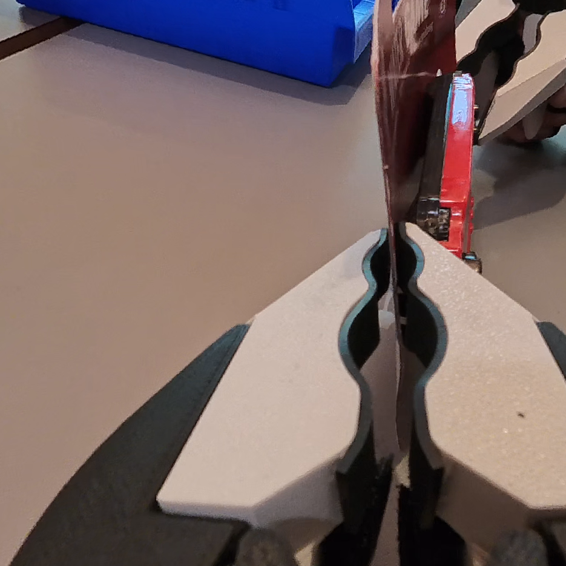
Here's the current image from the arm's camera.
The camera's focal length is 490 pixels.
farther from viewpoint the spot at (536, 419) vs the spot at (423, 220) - the spot at (423, 220)
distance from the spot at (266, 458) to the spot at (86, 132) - 304 millimetres
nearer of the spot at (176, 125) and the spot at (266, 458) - the spot at (266, 458)
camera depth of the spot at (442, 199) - 149 millimetres
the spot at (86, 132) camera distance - 331 millimetres
